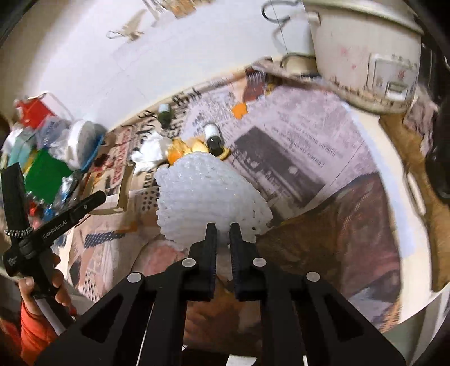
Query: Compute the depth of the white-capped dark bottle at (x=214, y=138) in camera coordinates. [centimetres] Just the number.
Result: 28.7
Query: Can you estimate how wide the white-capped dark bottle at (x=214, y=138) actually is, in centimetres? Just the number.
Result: 3.2
